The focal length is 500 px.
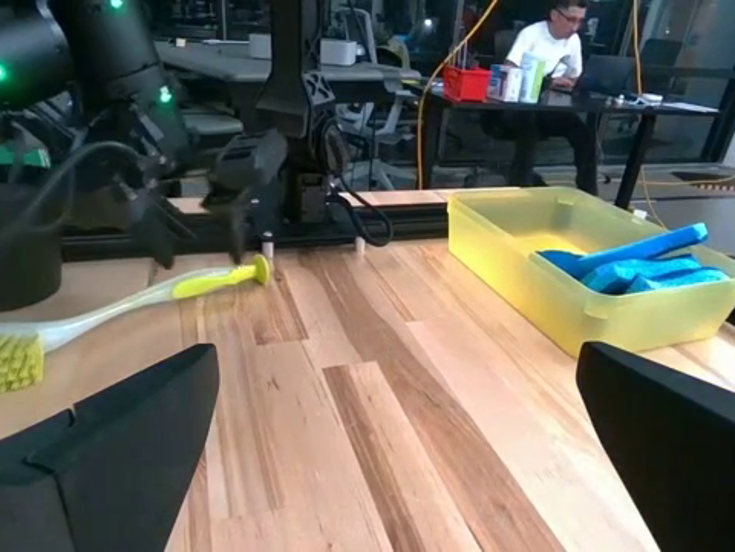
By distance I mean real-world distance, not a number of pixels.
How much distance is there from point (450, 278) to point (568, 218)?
0.221 meters

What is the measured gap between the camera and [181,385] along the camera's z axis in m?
0.087

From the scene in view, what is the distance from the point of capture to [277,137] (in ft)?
1.188

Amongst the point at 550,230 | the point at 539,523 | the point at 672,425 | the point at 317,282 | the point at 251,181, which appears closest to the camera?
the point at 672,425

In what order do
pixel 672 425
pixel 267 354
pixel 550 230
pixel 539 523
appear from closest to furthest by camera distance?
pixel 672 425, pixel 539 523, pixel 267 354, pixel 550 230

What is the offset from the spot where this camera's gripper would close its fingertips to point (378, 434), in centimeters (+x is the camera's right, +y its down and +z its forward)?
(-0.1, 8.5, 21.5)

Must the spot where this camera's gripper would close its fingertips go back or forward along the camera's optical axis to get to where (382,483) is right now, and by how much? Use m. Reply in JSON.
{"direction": "forward", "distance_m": 0.180}

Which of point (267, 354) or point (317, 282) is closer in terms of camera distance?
point (267, 354)

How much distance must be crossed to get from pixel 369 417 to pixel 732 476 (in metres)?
0.281

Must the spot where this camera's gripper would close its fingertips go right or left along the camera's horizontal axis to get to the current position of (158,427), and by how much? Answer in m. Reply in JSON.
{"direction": "left", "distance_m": 0.043}

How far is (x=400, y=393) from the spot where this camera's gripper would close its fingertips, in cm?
26.3

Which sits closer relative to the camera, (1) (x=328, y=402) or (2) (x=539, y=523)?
(2) (x=539, y=523)

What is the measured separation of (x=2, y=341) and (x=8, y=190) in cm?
15.7

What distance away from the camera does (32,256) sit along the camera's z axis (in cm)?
41.1

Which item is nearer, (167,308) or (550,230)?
(167,308)

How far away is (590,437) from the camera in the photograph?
336mm

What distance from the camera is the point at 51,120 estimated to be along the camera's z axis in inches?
18.06

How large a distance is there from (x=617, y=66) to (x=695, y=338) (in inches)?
109.33

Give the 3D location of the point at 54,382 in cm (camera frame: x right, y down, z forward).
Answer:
(-22.1, 7.5, 34.3)

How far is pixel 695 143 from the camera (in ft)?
14.876

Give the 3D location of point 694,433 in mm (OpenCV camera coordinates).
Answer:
(50, 24, 76)

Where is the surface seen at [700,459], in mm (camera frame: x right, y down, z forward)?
(50, 28, 75)

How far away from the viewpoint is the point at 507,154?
130.16 inches

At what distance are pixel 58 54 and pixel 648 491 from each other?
0.325 meters

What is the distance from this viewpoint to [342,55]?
1.060m

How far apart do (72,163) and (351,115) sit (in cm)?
297.9

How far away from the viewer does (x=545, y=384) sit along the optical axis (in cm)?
38.5
